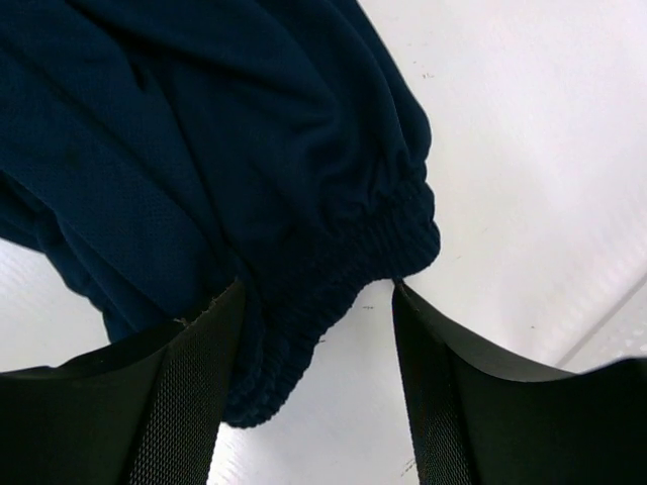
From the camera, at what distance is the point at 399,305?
5.16 inches

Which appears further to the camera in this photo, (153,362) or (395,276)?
(395,276)

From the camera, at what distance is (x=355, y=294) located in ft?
0.609

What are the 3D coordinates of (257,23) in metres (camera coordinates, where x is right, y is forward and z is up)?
(-0.031, 0.160, 0.088)

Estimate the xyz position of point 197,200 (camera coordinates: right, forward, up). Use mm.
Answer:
(-56, 163, 16)

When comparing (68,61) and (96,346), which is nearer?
(68,61)

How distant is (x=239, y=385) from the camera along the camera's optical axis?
161 millimetres

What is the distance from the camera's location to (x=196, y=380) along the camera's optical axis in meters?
0.098

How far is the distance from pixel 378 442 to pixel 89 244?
0.689ft

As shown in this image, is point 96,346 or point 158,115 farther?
point 96,346

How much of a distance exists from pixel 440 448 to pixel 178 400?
5.7cm

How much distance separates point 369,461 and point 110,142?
23.8 centimetres

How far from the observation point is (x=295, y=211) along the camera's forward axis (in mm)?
175

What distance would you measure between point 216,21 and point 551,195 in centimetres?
23.1

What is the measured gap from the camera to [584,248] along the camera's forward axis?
11.23 inches

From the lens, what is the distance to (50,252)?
16.3 centimetres

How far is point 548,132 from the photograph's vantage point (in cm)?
25.8
